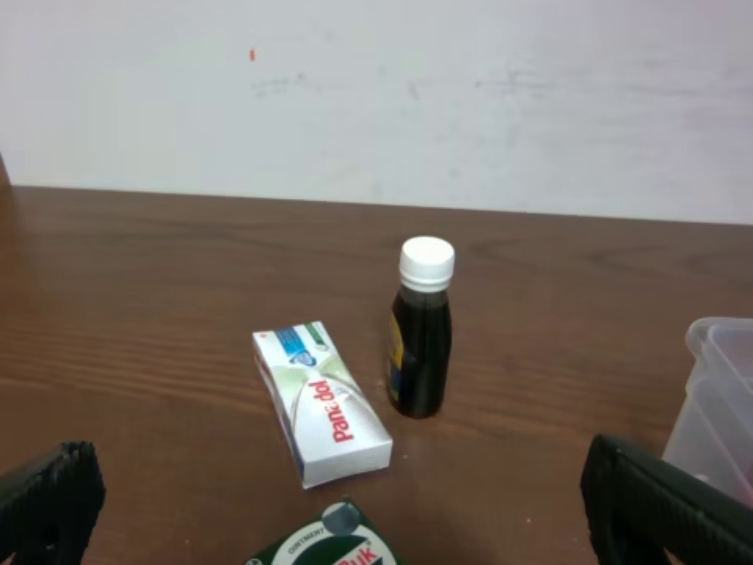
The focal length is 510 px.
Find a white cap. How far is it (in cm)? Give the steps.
Pixel: (429, 253)
Edges: (427, 237), (427, 292)
Span in pixels = 292 - 237 = 55 px
Real span ≈ 3.1 cm
Distance from the camera = focal length × real span / span in pixels = 510 × 3.1 / 55 = 28.7 cm
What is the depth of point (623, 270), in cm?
48.0
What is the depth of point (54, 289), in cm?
45.3
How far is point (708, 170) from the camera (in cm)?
52.6
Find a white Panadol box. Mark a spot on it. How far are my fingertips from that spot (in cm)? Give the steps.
Where the fingertips would meet: pixel (325, 464), depth ≈ 9.5 cm
White Panadol box: pixel (338, 438), depth ≈ 27.4 cm
Forward = object depth - fingertip depth = 27.4 - 9.5 = 17.9 cm
Right of the fingertips ≈ 0.5 cm
Down from the fingertips ≈ 4.9 cm
Distance = √(forward² + right² + down²) = √(17.9² + 0.5² + 4.9²) = 18.6 cm
